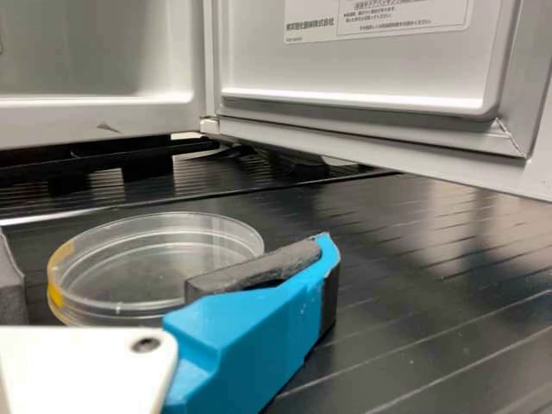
Depth estimate for the surface at <416, 154>, please. Tell me briefly.
Around 0.244 metres.

Where along the depth axis is the surface at <428, 230>, counting from the camera? Tell me briefly.
0.258 metres from the camera.

Find the depth of the surface at <523, 52>. Tell me briefly.
0.187 metres.

Report the depth value at the surface at <550, 214>. Answer in a sentence.
The depth is 0.289 metres.

Estimate, in the real 3D scene, the distance from the surface at <44, 298> to the surface at <523, 52>. Tell me briefly.
Roughly 0.251 metres in a straight line.

Which has the larger depth value, the surface at <44, 298> or the surface at <473, 373>? Answer in a sentence.
That would be the surface at <44, 298>.

